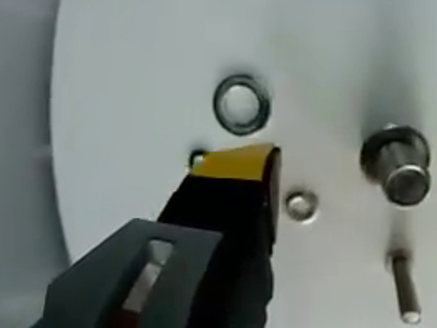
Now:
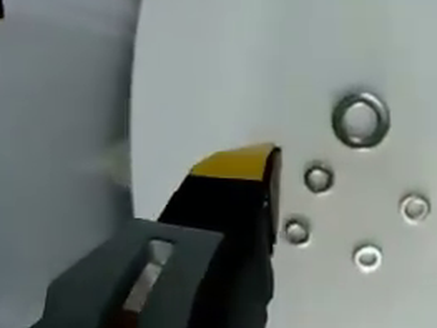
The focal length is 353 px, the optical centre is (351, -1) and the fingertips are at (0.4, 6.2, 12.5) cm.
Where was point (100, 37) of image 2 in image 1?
[31, 19]
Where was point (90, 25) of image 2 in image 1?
[22, 9]
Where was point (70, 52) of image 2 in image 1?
[4, 34]
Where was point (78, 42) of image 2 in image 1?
[13, 25]
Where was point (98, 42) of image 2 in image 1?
[29, 24]
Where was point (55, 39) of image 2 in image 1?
out of view
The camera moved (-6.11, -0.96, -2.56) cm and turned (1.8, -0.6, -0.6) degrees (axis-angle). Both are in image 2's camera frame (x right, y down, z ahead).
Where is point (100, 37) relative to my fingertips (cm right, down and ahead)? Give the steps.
In image 1: (31, 19)
Lens distortion: too large to triangulate
Estimated depth ≈ 22.3 cm
Right of the camera ≈ -19.6 cm
Down from the camera ≈ 2.9 cm
Offset = (right, down, depth) − fingertips = (-19.6, 2.9, 22.3) − (0.4, 6.2, 12.5) = (-20.0, -3.3, 9.8) cm
Would closing now pinch that exact spot? no
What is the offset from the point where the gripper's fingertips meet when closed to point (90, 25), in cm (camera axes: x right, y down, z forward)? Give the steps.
In image 1: (22, 9)
Lens distortion: too large to triangulate
Estimated depth ≈ 21.4 cm
Right of the camera ≈ -19.9 cm
Down from the camera ≈ 2.0 cm
Offset = (right, down, depth) − fingertips = (-19.9, 2.0, 21.4) − (0.4, 6.2, 12.5) = (-20.3, -4.2, 8.9) cm
Would closing now pinch that exact spot? no
